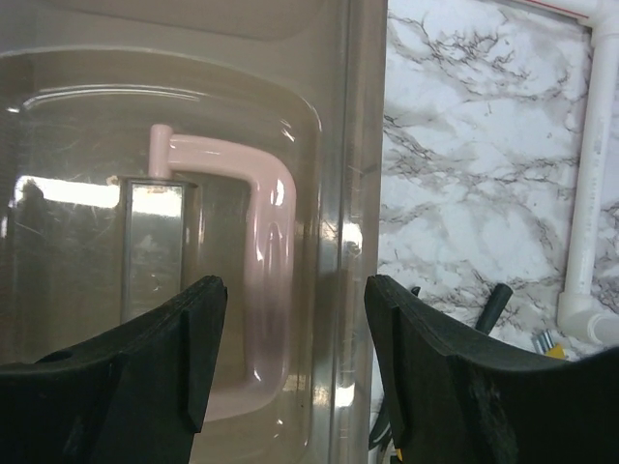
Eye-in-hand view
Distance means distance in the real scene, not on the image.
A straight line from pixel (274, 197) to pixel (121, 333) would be 87 millimeters long.
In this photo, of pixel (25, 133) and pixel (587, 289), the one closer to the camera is pixel (25, 133).
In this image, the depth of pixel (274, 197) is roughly 160 millimeters.
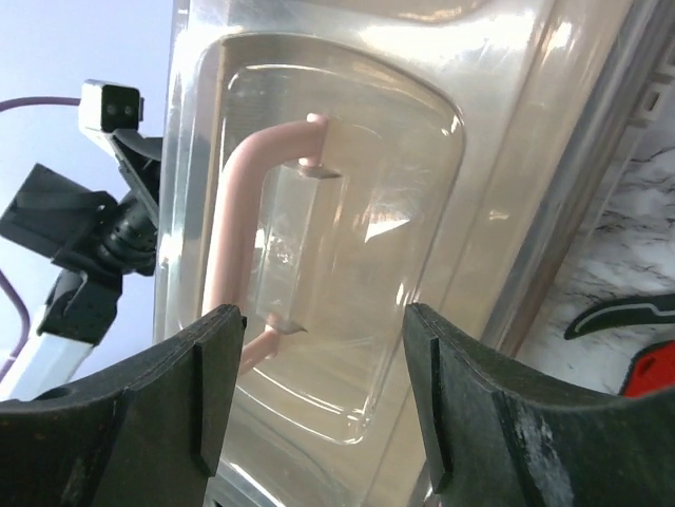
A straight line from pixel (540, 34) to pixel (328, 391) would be 176 millimeters long.
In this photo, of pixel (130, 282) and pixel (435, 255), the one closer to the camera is pixel (435, 255).
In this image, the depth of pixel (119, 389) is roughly 73 millimeters.
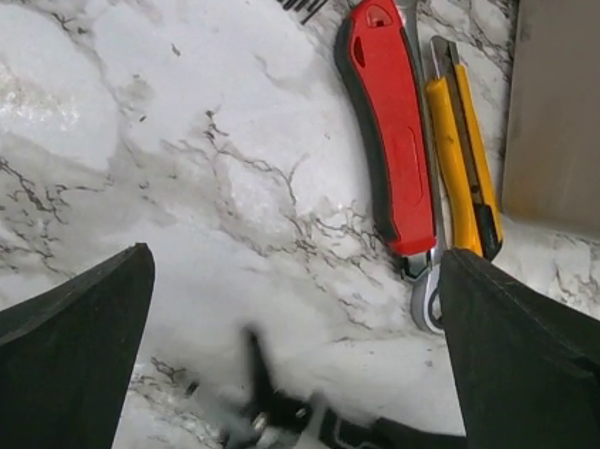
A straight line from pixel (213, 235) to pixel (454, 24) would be 196 millimeters long.
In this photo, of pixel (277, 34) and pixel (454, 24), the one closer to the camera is pixel (277, 34).
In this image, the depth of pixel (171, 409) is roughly 273 millimeters.
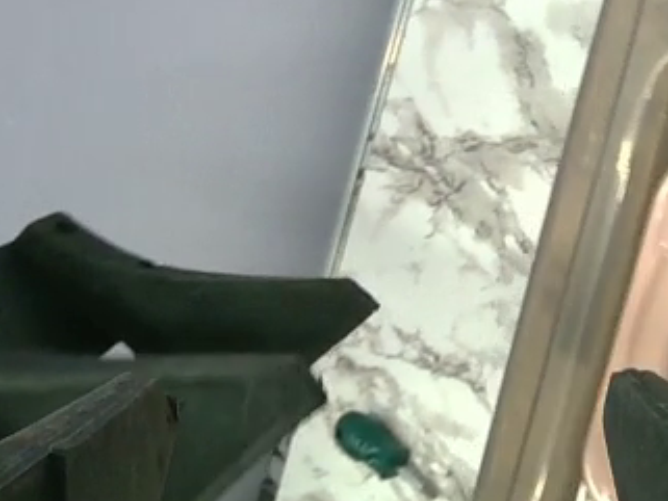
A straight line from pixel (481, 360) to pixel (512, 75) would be 192 millimeters long.
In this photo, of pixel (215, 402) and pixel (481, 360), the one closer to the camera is pixel (215, 402).
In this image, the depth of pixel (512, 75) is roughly 541 millimeters.
